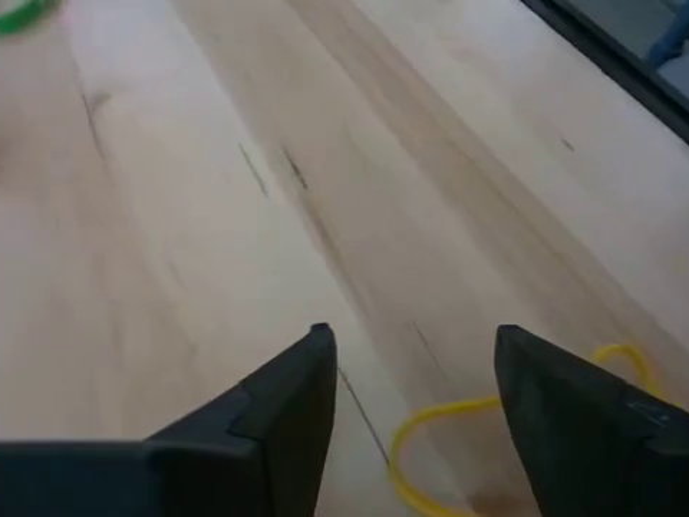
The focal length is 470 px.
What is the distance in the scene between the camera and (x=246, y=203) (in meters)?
0.146

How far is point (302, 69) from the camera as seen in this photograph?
179mm

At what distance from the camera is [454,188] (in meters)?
0.150

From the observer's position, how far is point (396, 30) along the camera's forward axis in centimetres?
19.3

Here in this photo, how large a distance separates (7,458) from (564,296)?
12.9cm

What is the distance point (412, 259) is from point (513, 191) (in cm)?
4.4

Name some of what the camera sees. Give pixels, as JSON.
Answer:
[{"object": "yellow rubber band", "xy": [465, 417]}]

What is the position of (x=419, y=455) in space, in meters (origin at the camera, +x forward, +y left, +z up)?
(0.109, -0.018, -0.047)

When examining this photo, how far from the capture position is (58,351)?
122mm

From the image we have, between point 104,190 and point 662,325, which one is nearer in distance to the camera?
point 662,325

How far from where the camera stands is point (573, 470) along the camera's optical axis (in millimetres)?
70

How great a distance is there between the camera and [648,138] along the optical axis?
0.537ft

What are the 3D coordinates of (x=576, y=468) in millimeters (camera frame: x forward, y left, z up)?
(69, -36, -33)

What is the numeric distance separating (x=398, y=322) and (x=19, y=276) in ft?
0.343

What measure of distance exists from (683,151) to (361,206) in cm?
12.1

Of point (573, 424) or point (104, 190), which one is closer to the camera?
point (573, 424)

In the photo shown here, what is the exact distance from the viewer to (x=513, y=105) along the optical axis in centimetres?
17.1
